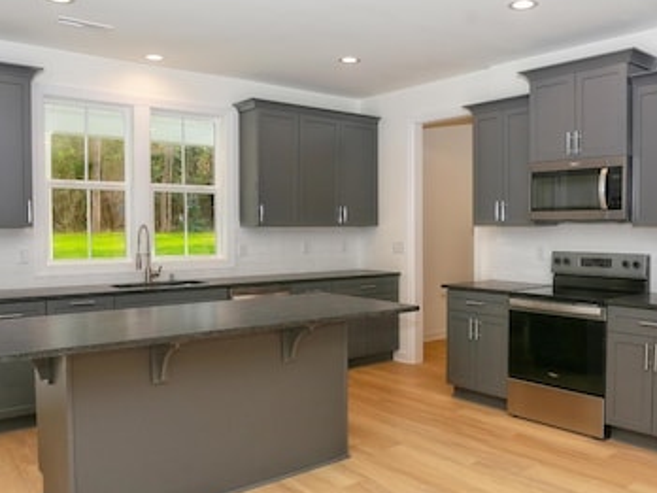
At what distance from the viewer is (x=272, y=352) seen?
3.35m

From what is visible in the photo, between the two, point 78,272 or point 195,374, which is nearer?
point 195,374

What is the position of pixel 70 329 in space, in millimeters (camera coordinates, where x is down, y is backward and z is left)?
(355, -2819, 1086)

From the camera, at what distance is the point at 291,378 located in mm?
3425

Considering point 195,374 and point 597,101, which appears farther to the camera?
point 597,101

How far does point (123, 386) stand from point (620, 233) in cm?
333

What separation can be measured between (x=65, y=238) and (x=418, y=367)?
317cm

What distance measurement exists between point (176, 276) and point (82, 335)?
2.73 metres

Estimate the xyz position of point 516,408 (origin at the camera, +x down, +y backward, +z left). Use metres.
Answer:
(1.13, -4.28, -1.31)

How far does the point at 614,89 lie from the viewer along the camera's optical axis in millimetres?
3897

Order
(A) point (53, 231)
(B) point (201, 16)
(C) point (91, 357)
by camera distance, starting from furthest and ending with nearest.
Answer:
1. (A) point (53, 231)
2. (B) point (201, 16)
3. (C) point (91, 357)

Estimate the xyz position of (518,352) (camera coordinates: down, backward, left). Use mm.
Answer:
(733, -4268, -1319)

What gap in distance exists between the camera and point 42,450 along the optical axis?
3.23 m

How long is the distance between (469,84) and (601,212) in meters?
1.88

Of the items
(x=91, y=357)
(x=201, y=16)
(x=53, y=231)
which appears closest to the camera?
(x=91, y=357)

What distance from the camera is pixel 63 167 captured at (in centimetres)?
501

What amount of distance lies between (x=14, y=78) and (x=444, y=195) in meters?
4.32

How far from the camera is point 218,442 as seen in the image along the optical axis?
317 centimetres

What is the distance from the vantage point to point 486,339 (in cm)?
456

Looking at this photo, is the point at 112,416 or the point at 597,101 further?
the point at 597,101

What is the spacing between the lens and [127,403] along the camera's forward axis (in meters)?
2.91

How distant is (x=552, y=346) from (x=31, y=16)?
3891 millimetres

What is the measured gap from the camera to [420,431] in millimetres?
4073
